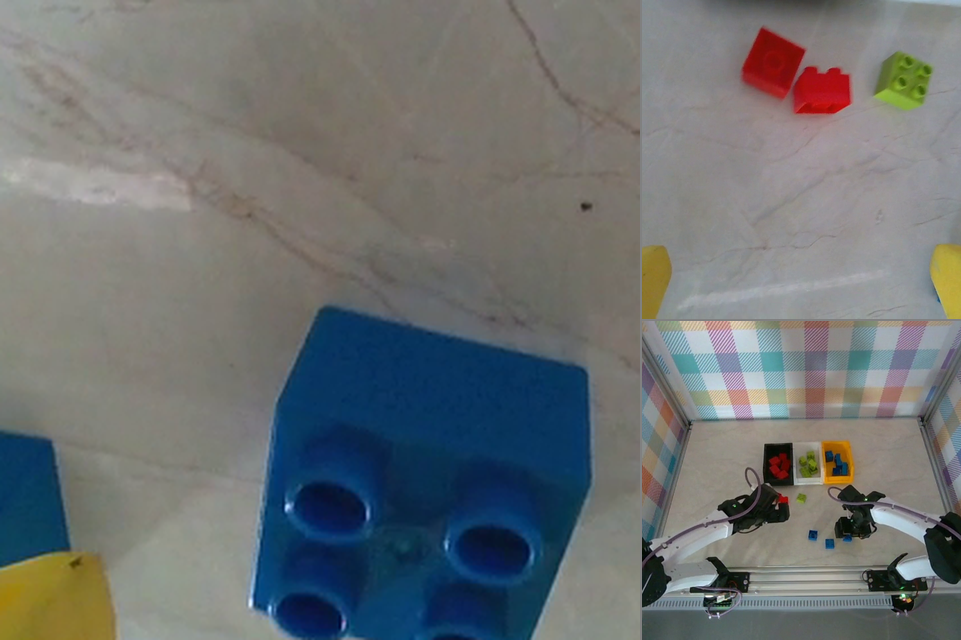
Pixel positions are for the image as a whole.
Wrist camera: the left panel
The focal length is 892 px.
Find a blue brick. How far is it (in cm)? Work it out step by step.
Location: (423, 496)
Opposite edges: (268, 465), (570, 537)
Size in pixels = √((570 − 268)² + (537 − 465)²) = 310 px
Actual size ≈ 3.1 cm
Distance = focal length × actual size ÷ size in pixels = 892 × 3.1 ÷ 310 = 8.9 cm
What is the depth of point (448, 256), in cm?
9.6
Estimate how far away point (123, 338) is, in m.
0.110
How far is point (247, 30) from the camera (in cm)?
8.9
